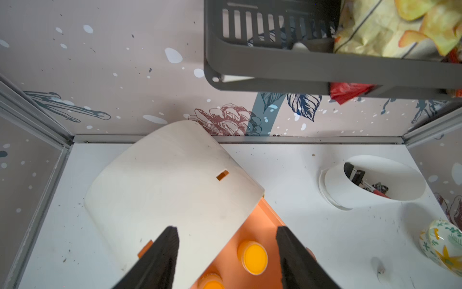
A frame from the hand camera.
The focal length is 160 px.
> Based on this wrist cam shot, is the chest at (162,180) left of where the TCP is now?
Yes
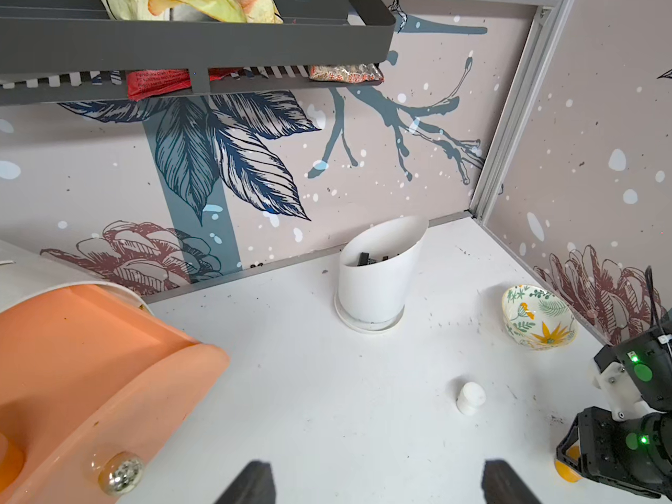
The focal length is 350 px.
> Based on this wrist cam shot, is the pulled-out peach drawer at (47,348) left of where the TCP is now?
Yes
